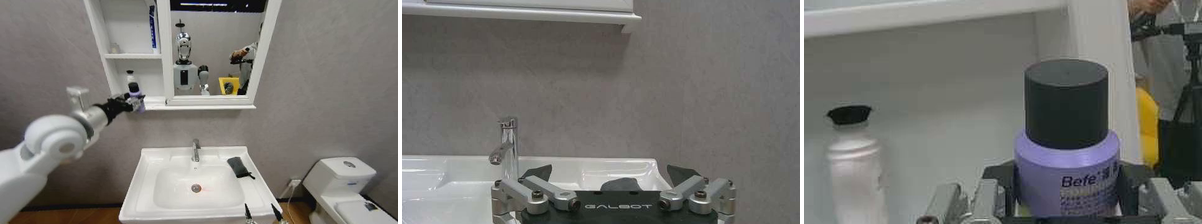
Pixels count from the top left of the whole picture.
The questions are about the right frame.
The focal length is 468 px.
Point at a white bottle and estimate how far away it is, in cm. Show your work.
Location: (860, 203)
Edges: (834, 203), (884, 197)
Size in the image = √((884 - 834)² + (203 - 197)²) = 50 px
True size ≈ 3.6 cm
Distance from the camera = focal length · true size / size in the image = 468 · 3.6 / 50 = 33.7 cm
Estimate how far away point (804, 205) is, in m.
0.388
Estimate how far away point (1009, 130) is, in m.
0.457
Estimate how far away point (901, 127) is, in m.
0.417
